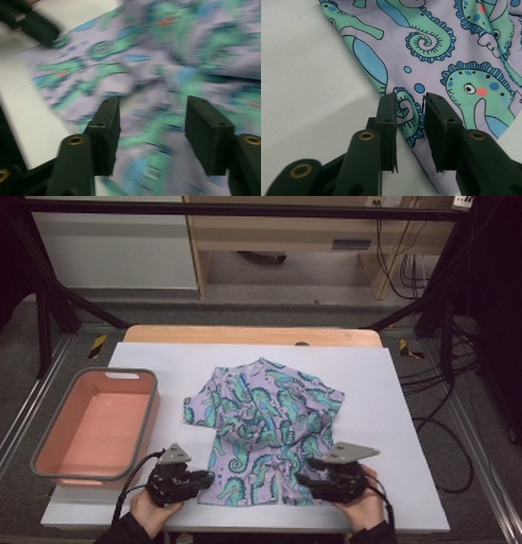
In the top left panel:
Can you tell if pixel (x=182, y=174) is more than 170 mm away from the camera?
Options: No | Yes
No
Can you tell if the shirt at (x=210, y=52) is more than 300 mm away from the camera?
Options: No | Yes
No
Can you tell if pixel (x=130, y=86) is more than 82 mm away from the camera?
Options: Yes | No
Yes
Can you tell if pixel (x=88, y=84) is more than 300 mm away from the camera?
Options: No | Yes
No
Can you tell if pixel (x=220, y=120) is more than 50 mm away from the camera?
Options: No | Yes
Yes
